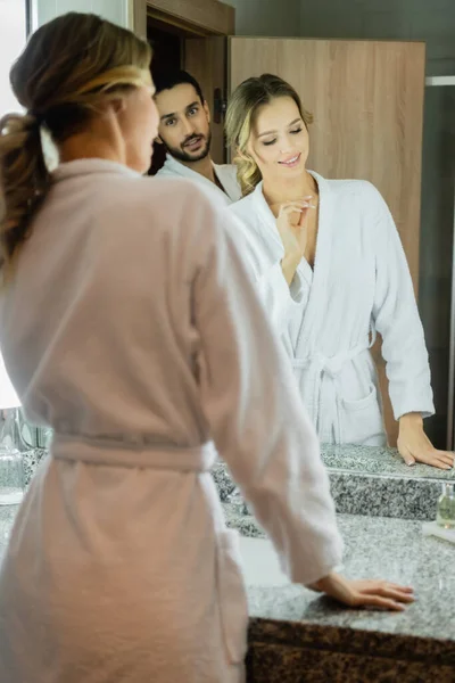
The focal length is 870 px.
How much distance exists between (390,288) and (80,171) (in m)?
0.71

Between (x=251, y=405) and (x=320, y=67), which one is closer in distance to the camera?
(x=251, y=405)

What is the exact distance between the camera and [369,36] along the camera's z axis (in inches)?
58.8

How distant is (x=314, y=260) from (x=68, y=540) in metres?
0.75

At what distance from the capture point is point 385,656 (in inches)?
42.0

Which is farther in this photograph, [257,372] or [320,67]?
[320,67]

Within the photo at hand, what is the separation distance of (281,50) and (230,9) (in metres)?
0.12

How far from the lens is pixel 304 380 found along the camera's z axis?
1571 millimetres

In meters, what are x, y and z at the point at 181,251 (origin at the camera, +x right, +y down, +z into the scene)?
(-0.05, -0.10, 0.92)

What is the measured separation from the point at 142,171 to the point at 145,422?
328 millimetres

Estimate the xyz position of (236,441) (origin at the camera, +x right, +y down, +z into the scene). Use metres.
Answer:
(0.01, 0.11, 0.95)

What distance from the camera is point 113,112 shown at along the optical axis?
1.02 meters

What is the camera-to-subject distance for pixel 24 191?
3.36 ft

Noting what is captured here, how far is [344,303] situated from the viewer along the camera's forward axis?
1555mm

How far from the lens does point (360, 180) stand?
5.08 ft

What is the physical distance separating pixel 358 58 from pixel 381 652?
0.97 metres

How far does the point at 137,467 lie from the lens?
99 cm

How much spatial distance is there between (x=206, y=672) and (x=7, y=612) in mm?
261

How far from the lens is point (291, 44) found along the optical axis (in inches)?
61.2

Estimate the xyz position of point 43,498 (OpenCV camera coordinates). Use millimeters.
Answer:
(-218, 186, 1036)

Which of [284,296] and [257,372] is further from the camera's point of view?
[284,296]
